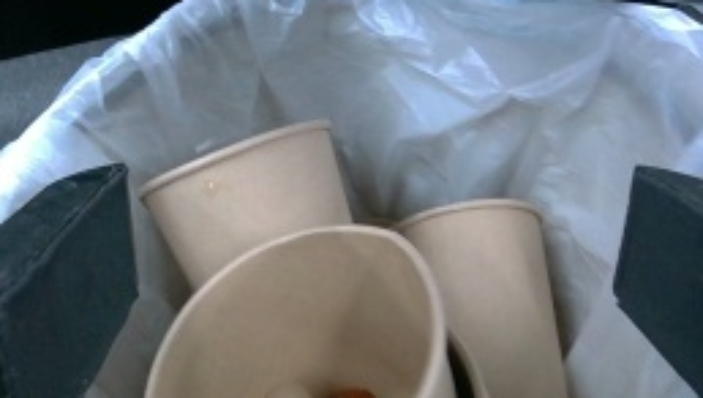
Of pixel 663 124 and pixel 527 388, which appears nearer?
pixel 663 124

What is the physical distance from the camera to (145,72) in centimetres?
18.7

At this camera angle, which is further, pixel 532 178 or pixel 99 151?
pixel 532 178

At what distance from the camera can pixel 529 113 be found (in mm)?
229

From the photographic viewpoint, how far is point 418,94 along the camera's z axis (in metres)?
0.241

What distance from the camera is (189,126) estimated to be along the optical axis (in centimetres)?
21.2

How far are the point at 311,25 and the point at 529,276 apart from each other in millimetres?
132

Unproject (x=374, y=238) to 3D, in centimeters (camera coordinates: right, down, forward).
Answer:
(0.6, 1.0, 15.3)

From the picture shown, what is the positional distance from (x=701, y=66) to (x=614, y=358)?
0.105 metres

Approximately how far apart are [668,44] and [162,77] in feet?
0.551

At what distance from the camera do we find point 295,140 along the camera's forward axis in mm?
196

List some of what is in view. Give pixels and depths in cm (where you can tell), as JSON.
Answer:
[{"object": "paper cup", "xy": [303, 350]}, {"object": "pale plastic bag", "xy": [429, 58], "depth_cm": 22.9}]

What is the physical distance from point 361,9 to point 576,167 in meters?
0.106

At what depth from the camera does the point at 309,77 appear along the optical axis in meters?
0.248

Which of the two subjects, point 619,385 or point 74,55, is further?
point 74,55

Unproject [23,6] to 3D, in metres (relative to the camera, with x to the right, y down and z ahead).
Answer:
(-0.633, -0.369, 1.081)

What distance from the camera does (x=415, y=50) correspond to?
0.230 metres

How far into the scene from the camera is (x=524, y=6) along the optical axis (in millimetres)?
207
